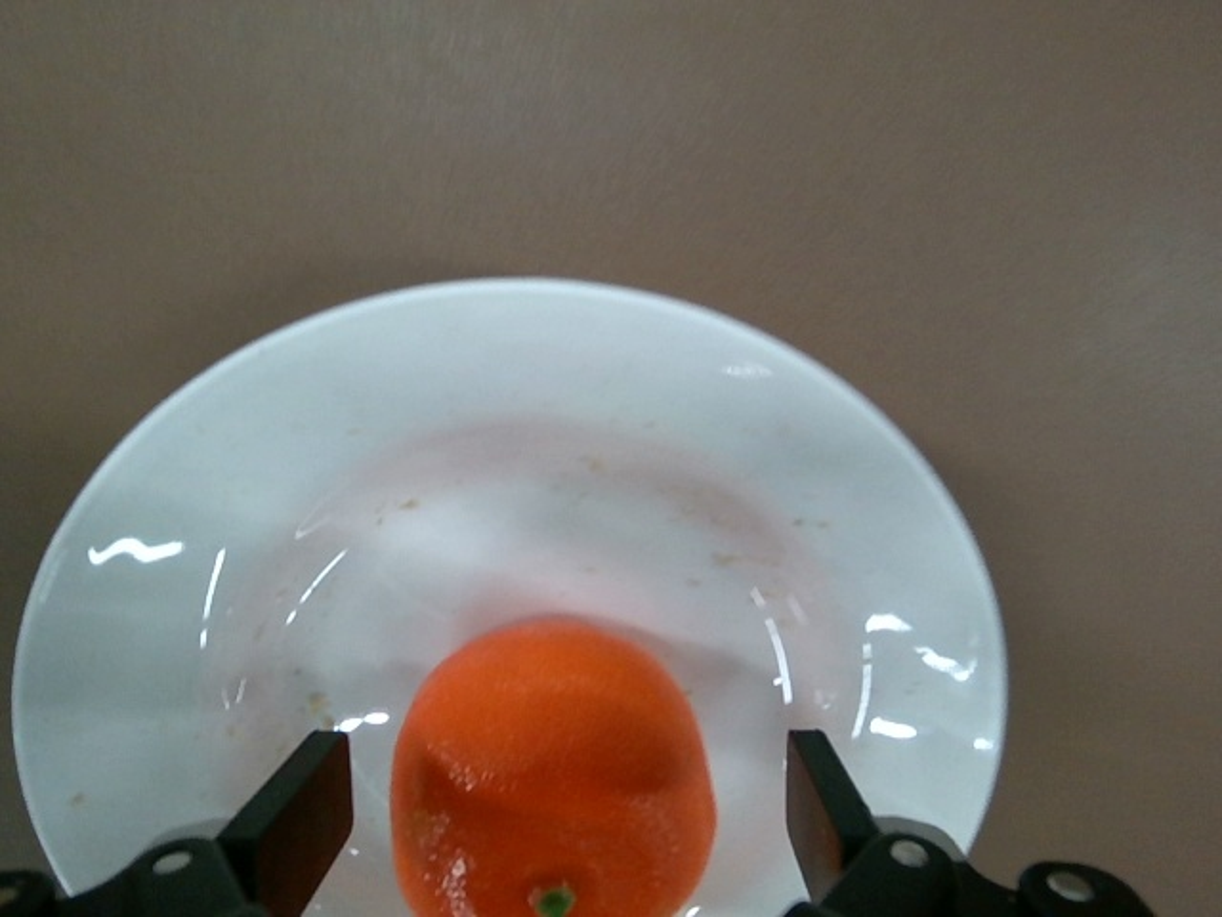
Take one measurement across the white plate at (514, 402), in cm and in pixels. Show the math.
Real size ≈ 20.7 cm
Edge pixels: (31, 597), (993, 597)
Size in the image = 993 − 31 = 962 px
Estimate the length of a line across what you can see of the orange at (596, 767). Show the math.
Real size ≈ 6.8 cm
Edge pixels: (392, 767), (709, 767)
Size in the image = 709 − 392 = 317 px
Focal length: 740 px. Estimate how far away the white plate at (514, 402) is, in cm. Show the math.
Distance = focal length × real size ÷ size in the image = 740 × 20.7 ÷ 962 = 15.9 cm
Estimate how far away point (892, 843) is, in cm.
10.6
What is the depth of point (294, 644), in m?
0.189
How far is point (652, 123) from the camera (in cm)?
16.1
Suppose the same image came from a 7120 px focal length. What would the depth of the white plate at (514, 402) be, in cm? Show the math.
Distance = focal length × real size ÷ size in the image = 7120 × 20.7 ÷ 962 = 153.2 cm
